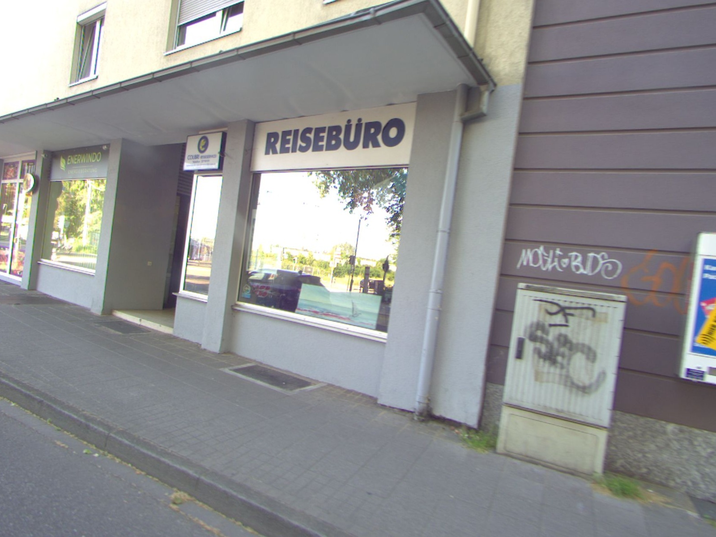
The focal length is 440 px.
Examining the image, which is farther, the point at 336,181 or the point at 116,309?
the point at 116,309

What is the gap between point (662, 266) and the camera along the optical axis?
3620 millimetres

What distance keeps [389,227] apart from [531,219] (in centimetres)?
660

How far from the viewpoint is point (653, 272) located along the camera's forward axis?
3633 mm

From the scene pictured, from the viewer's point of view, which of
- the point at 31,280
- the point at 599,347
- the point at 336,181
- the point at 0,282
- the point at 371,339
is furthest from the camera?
the point at 0,282

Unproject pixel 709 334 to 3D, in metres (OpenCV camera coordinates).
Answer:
(2.48, 0.45, 3.26)

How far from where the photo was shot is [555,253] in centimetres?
395

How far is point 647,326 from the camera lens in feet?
12.0

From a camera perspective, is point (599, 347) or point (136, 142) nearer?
point (599, 347)

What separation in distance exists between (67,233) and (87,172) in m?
2.39

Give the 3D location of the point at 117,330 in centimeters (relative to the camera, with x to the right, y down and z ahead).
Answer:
(-386, 96, 685)

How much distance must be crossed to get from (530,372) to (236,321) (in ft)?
12.9

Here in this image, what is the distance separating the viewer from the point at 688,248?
3562 millimetres

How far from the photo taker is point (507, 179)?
4.08 m

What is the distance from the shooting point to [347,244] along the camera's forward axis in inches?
375

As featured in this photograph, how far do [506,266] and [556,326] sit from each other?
71 centimetres

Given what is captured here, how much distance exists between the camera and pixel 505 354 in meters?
4.02

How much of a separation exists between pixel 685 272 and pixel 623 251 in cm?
44

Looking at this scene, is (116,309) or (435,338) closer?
(435,338)

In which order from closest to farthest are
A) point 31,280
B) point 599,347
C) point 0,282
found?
point 599,347 → point 31,280 → point 0,282

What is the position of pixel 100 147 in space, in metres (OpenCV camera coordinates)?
(-5.18, -2.36, 8.68)

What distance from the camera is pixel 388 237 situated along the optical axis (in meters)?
10.5

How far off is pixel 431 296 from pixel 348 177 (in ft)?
8.72
